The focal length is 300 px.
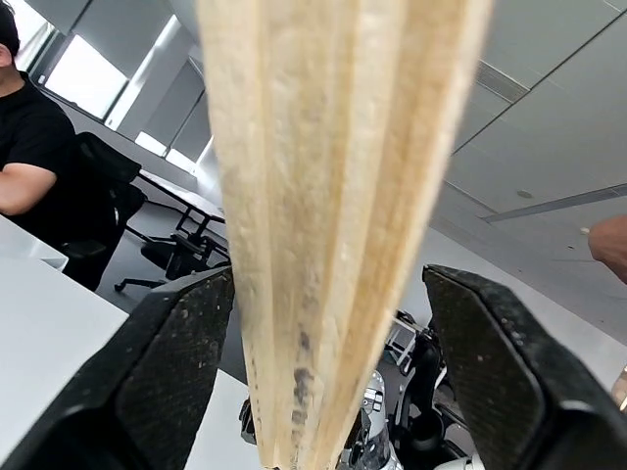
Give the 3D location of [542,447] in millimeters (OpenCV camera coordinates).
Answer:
(36, 32, 49)

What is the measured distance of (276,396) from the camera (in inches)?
3.84

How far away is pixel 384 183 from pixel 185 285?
56 millimetres

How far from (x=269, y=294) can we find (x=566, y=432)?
0.217 ft

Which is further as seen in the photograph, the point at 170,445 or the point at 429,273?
the point at 429,273

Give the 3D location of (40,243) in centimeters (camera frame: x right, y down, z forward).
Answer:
(-67.6, -2.7, 70.7)

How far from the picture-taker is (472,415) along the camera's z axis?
70mm

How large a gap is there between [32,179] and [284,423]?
1064 mm

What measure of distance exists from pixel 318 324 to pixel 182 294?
0.114 feet

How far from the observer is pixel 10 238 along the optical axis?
0.65 m

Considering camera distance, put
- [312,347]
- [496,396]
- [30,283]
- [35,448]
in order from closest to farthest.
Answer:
[35,448] < [496,396] < [312,347] < [30,283]

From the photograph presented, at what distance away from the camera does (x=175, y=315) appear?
6.4cm

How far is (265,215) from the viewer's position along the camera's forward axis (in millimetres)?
73

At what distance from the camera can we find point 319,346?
0.270ft

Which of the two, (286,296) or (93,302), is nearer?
(286,296)

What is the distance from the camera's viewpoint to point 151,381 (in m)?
0.06

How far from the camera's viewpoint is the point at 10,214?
768mm

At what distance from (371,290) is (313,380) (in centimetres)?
3.4

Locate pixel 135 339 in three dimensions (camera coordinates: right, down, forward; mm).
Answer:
(-36, 16, 57)

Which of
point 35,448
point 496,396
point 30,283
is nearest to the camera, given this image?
point 35,448

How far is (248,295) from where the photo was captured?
0.283ft

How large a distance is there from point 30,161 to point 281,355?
1101 mm
